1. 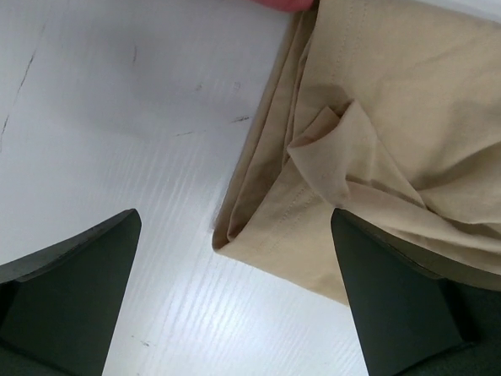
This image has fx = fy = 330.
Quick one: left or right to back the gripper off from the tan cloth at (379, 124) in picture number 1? left
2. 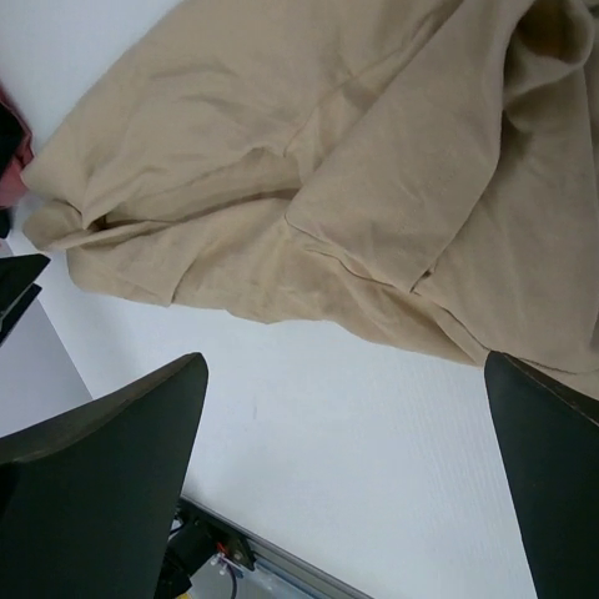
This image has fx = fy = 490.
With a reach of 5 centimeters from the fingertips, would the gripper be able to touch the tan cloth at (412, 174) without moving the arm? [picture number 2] no
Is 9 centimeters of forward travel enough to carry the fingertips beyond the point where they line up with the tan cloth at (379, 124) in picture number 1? yes
